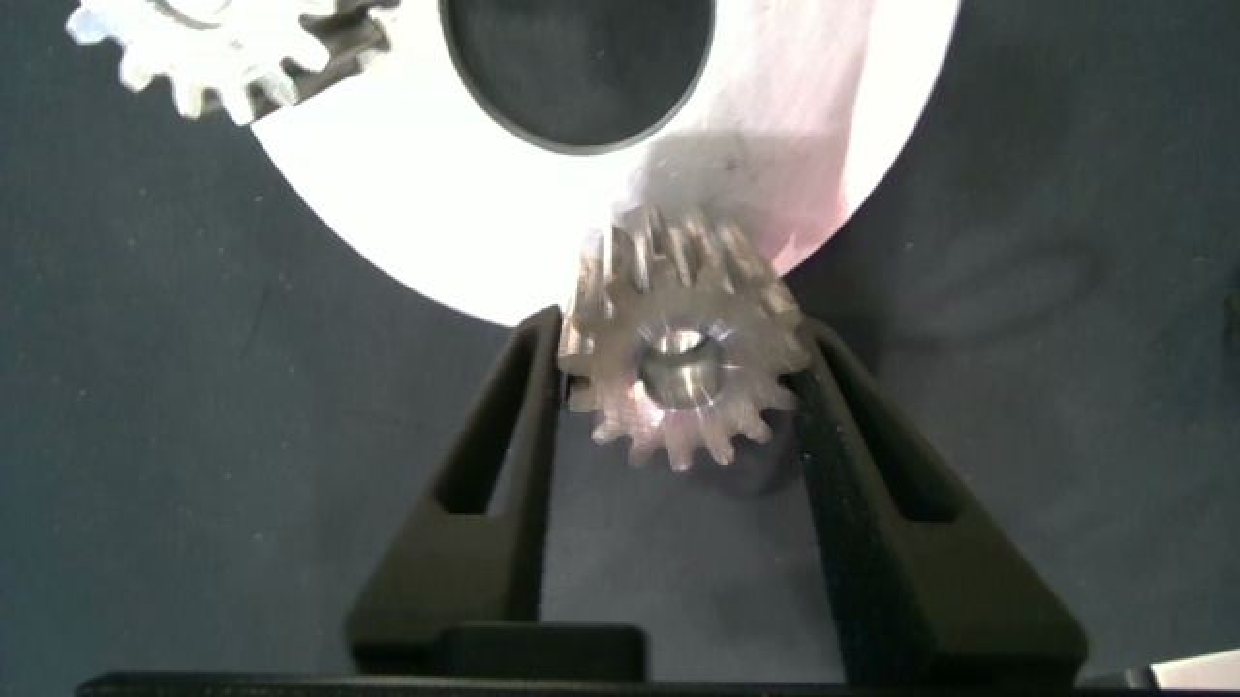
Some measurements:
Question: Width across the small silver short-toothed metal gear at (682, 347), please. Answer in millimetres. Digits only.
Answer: 37

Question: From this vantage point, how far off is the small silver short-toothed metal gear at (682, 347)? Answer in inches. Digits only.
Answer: 4.4

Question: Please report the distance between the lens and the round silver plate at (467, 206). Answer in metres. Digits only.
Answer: 0.139

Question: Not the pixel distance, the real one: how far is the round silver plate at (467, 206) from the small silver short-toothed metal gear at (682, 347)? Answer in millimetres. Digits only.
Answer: 61

